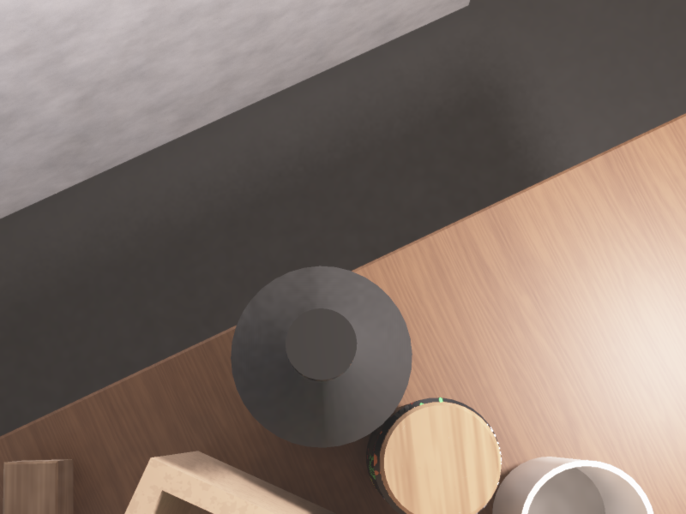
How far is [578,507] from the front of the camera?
2.596 ft

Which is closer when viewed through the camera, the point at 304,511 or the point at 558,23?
the point at 304,511

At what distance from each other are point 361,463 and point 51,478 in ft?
0.664

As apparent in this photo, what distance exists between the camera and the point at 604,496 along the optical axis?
2.563ft

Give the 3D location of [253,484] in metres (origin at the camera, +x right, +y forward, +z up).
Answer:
(-0.054, 0.715, -0.137)

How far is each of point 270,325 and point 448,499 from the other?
6.71 inches

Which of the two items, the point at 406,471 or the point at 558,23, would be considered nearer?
the point at 406,471

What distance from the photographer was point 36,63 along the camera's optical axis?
3.443 feet

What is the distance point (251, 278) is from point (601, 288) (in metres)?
0.681

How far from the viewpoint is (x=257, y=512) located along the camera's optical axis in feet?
1.890

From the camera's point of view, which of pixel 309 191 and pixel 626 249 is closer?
pixel 626 249

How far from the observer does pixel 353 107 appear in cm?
146.7

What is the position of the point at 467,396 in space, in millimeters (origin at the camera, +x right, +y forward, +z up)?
(85, 805, -94)

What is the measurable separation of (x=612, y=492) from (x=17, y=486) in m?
0.375

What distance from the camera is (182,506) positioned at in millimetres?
721

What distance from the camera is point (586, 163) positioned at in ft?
2.723

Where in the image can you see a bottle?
[321,356]

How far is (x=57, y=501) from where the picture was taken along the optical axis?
744mm
